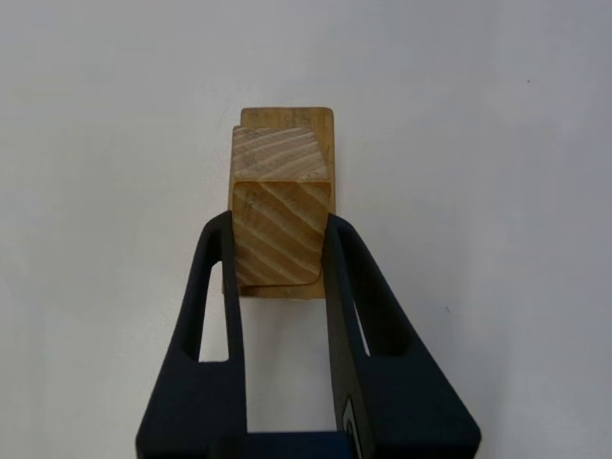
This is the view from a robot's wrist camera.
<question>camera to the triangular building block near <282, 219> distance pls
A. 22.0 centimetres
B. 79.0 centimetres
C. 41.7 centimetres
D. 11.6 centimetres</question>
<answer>D</answer>
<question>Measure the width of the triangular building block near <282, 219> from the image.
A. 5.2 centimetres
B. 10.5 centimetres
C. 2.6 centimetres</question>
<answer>C</answer>
